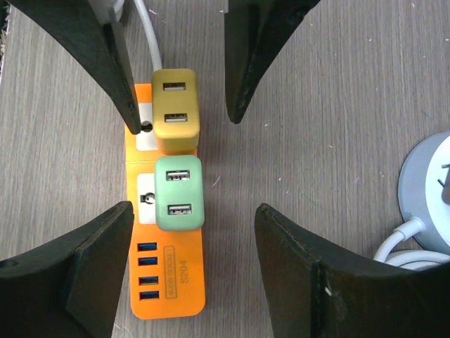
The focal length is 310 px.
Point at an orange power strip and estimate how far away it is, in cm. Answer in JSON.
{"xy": [166, 274], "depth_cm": 19.8}
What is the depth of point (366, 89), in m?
0.256
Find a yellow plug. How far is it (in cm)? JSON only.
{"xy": [175, 101], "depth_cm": 16.6}
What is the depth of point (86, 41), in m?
0.106
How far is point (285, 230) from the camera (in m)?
0.104
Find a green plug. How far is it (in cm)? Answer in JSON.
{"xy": [179, 181], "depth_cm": 16.0}
